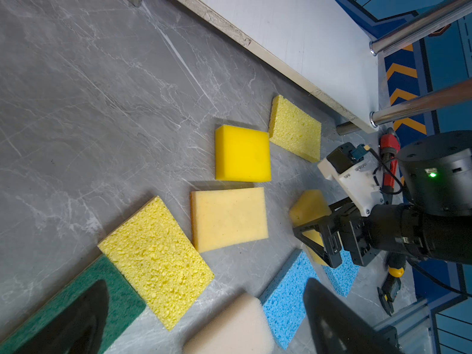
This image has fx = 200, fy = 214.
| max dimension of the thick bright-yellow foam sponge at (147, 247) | 4.7 inches |
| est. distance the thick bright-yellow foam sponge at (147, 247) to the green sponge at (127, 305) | 2.1 inches |
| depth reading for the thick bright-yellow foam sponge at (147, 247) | 8.5 inches |
